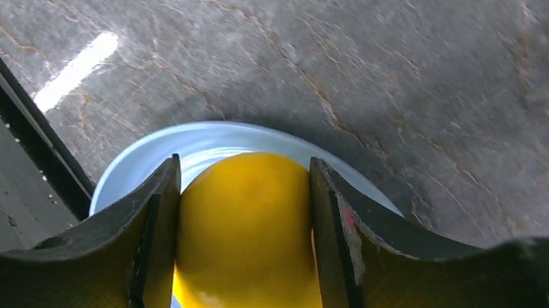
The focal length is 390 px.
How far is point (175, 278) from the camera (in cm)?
12.7
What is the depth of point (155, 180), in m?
0.120
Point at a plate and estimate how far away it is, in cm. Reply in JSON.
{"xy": [202, 144], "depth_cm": 19.4}
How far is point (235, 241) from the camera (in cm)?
12.1
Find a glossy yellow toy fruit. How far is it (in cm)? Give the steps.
Pixel: (246, 277)
Edges: (176, 261), (312, 247)
Size in the image = √((312 - 176)² + (261 - 247)²) = 137 px
Actual size ≈ 4.5 cm
Distance from the camera = focal length × actual size / size in the image = 390 × 4.5 / 137 = 12.8 cm
